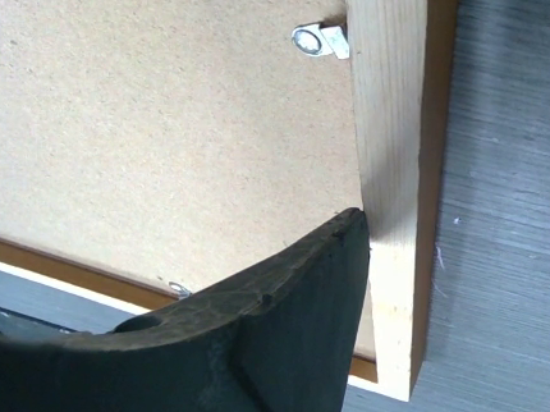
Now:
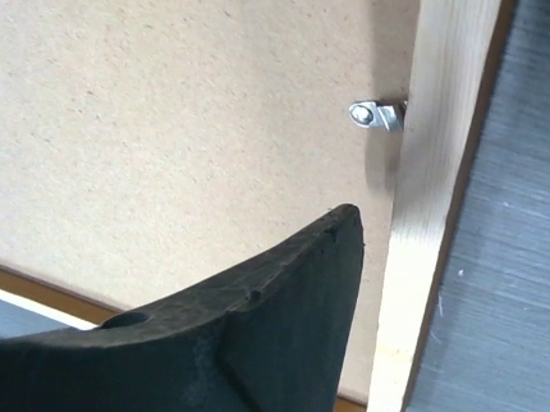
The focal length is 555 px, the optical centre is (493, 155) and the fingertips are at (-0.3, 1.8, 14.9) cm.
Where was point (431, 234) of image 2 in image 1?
[406, 179]
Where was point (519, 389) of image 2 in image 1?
[536, 341]
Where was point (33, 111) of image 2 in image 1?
out of view
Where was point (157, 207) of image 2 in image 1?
[123, 168]
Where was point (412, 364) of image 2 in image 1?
[414, 321]
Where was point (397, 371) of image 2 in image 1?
[398, 330]
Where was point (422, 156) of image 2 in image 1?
[376, 83]
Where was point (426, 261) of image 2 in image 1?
[407, 211]
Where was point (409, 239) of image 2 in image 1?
[383, 187]
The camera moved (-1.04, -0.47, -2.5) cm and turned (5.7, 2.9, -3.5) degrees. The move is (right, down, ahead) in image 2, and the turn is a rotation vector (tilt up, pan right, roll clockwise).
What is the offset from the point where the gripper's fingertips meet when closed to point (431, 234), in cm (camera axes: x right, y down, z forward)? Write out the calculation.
Match in image 1: (406, 179)
Lens distortion: small
With the camera's turn undone = (406, 179) rotated by (-5.7, -2.9, 3.5) degrees = (373, 229)
Disparity in x = 373 - 431 = -58 px
Pixels from centre = 373 - 493 = -120 px
Depth = (focal length × move right - pixels from centre × move ahead) / disparity = (555 × (-1.04) - (-120) × (-2.5)) / (-58) = (-577.2 - 300) / (-58) = -877.2 / (-58) = 15.1 cm
Right of the camera = (x - centre x) × depth / focal length = (431 - 493) × 15.1 / 555 = -1.7 cm
Down from the camera = (y - centre y) × depth / focal length = (234 - 155) × 15.1 / 555 = 2.1 cm
Offset = (right, down, depth) - fingertips = (-1.7, 2.1, 15.1) - (-0.3, 1.8, 14.9) = (-1.4, 0.3, 0.2) cm
Would closing now pinch that exact spot? yes
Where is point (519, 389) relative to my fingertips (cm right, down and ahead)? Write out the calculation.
Match in image 1: (536, 341)
Lens distortion: small
With the camera's turn undone = (536, 341) rotated by (-5.7, -2.9, 3.5) degrees = (495, 406)
Disparity in x = 495 - 519 = -24 px
Pixels from centre = 495 - 493 = 2 px
Depth = (focal length × move right - pixels from centre × move ahead) / disparity = (555 × (-1.04) - 2 × (-2.5)) / (-24) = (-577.2 - (-5)) / (-24) = -572.2 / (-24) = 23.8 cm
Right of the camera = (x - centre x) × depth / focal length = (519 - 493) × 23.8 / 555 = 1.1 cm
Down from the camera = (y - centre y) × depth / focal length = (389 - 155) × 23.8 / 555 = 10.0 cm
Offset = (right, down, depth) - fingertips = (1.1, 10.0, 23.8) - (-0.3, 1.8, 14.9) = (1.4, 8.2, 8.9) cm
Would closing now pinch that exact spot? no
